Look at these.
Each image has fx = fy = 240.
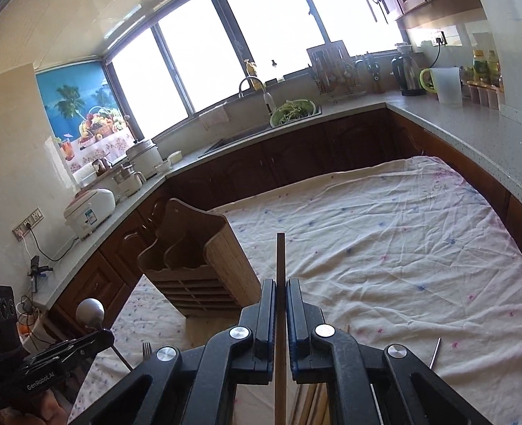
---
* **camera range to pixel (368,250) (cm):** 34
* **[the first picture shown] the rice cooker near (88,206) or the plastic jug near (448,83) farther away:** rice cooker
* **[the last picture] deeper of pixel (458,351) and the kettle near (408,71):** kettle near (408,71)
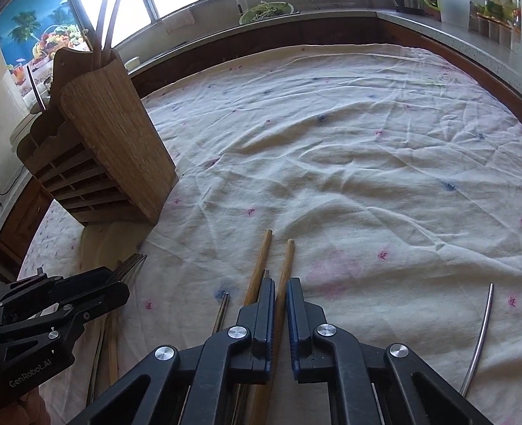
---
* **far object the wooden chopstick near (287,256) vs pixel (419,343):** wooden chopstick near (287,256)
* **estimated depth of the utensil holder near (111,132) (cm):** 14
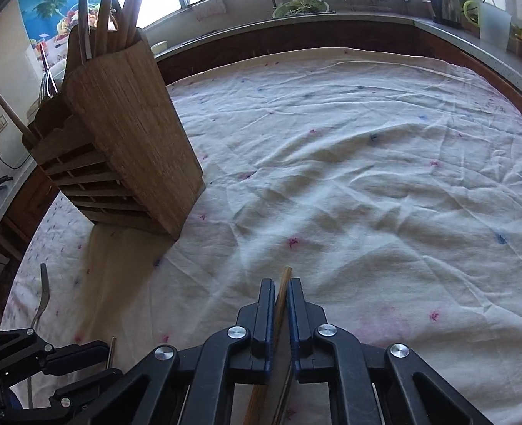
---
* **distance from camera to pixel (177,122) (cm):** 16
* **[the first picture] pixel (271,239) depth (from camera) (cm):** 47
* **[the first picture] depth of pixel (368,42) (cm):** 134
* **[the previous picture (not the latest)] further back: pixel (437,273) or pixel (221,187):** pixel (221,187)
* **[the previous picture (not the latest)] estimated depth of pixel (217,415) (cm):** 4
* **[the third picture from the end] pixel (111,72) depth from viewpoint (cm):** 181
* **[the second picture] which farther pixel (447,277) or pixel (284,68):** pixel (284,68)
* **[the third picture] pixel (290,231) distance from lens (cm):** 15
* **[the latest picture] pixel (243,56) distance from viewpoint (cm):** 98
